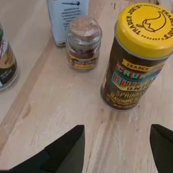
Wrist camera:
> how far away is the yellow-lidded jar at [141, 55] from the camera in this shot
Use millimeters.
140
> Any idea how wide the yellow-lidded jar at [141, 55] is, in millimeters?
44
